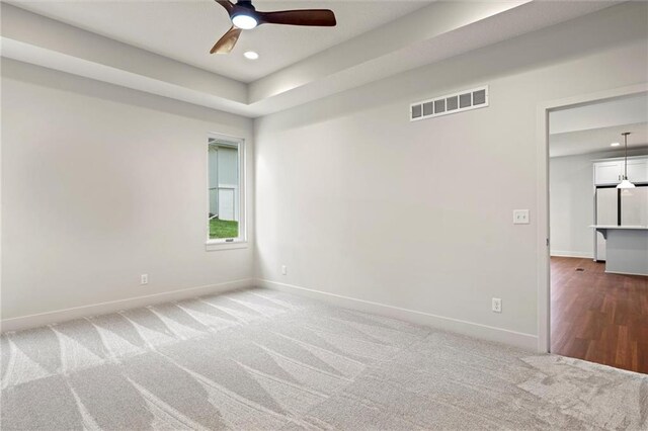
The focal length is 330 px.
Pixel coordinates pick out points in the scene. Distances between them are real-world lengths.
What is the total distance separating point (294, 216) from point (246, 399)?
3009mm

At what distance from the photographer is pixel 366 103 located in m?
4.08

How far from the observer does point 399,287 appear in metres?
3.79

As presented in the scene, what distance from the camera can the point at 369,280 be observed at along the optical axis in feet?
13.3

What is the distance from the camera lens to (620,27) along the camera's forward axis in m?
2.56

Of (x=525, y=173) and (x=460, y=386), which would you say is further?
(x=525, y=173)

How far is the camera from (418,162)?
12.0 ft

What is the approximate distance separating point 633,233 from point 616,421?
6591 mm

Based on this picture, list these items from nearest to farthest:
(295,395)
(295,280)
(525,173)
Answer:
(295,395)
(525,173)
(295,280)

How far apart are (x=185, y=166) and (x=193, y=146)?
33 centimetres

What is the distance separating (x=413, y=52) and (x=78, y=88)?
3712mm

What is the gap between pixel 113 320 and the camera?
374cm

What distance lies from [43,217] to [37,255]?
0.41 meters

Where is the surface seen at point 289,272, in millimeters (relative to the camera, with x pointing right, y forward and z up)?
(-524, 5008, -859)

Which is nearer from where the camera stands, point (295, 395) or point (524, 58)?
point (295, 395)

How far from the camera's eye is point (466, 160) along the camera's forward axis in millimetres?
3305

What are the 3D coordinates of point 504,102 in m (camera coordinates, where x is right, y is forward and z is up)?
(1.67, 3.07, 1.04)

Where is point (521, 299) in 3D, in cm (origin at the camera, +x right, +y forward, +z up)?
(177, 299, -76)

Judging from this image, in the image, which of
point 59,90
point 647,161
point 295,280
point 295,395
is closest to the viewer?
point 295,395

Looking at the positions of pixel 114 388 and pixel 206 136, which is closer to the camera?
pixel 114 388

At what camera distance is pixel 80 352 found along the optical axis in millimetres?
2893

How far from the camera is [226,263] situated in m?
5.19

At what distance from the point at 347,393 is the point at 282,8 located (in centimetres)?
321
